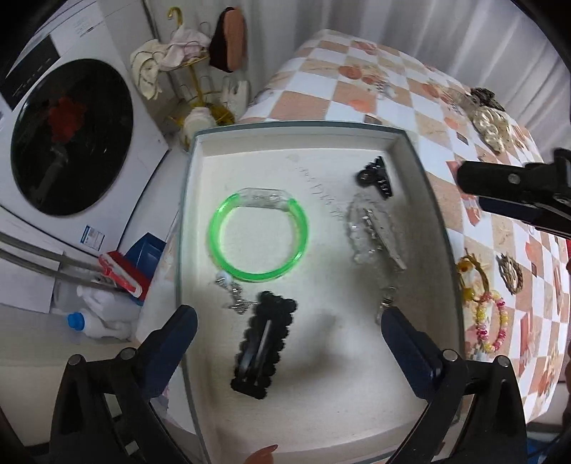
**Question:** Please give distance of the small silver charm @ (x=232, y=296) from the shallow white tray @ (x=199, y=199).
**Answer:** about 9.1 centimetres

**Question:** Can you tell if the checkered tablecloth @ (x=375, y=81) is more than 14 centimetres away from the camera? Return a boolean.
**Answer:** true

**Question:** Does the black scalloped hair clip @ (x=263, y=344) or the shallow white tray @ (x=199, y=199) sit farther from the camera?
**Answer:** the shallow white tray

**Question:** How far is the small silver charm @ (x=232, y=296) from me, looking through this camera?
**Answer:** about 16.1 centimetres

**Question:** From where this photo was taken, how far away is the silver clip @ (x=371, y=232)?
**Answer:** about 18.0 centimetres

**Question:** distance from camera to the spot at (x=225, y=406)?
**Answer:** about 13.5 centimetres

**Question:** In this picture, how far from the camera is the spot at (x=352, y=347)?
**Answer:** about 15.2 centimetres

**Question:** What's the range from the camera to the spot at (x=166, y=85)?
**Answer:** about 83.0 centimetres

